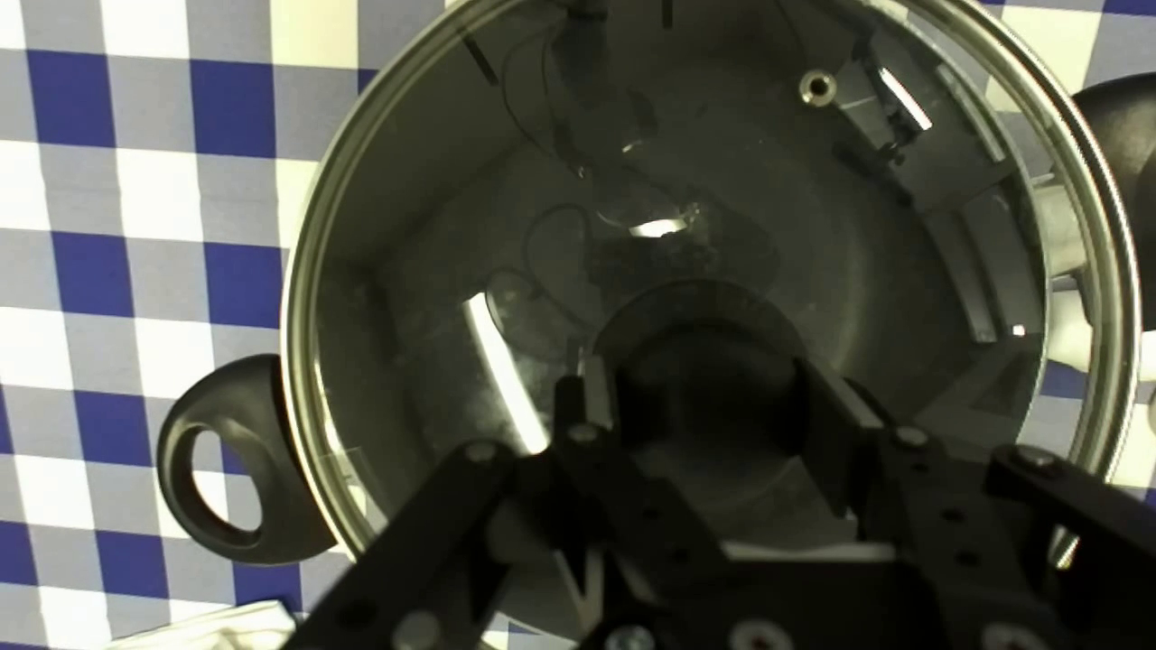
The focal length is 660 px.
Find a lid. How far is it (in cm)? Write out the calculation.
Location: (619, 170)
Endpoints: (287, 290), (1117, 203)
Size in pixels = sqrt((1117 - 287)^2 + (290 - 203)^2) = 835 px
Actual size: about 23.9 cm
Distance = focal length * actual size / size in pixels = 660 * 23.9 / 835 = 18.9 cm
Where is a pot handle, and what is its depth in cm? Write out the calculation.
Location: (230, 404)
Endpoints: (205, 376), (262, 564)
Size in pixels = sqrt((262 - 205)^2 + (564 - 376)^2) = 196 px
Actual size: about 7.6 cm
Distance = focal length * actual size / size in pixels = 660 * 7.6 / 196 = 25.6 cm
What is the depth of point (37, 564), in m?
0.39
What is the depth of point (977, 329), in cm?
19.9
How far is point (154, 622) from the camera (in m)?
0.40
